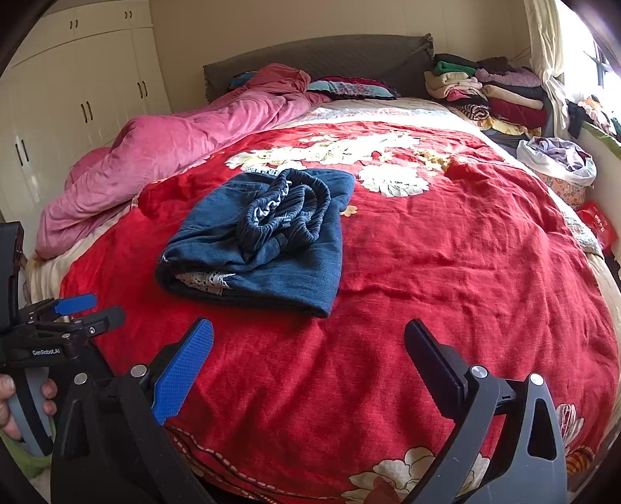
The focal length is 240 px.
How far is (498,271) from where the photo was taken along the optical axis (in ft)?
0.619

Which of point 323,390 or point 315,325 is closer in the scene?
point 323,390

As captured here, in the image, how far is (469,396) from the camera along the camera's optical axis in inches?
2.19

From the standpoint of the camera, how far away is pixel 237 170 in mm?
420

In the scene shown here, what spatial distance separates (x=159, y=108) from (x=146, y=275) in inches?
119.05

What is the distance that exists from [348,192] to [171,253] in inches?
8.03

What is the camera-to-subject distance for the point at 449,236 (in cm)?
22.6

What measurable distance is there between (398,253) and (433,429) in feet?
0.519

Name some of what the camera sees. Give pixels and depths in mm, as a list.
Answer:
- headboard (318,57): 1535 mm
- rumpled pink duvet (163,155): 504 mm

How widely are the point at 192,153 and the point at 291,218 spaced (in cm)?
54.7

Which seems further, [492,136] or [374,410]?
[492,136]

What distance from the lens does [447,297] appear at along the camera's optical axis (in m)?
0.176

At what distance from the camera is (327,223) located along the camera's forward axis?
229mm

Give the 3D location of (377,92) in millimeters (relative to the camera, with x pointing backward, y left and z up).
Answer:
(-1353, -471, 1119)

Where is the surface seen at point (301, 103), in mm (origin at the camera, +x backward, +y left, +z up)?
(-1068, 46, 768)

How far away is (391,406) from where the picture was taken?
127mm

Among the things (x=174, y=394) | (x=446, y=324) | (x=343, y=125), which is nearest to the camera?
(x=174, y=394)

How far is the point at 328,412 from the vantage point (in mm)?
132
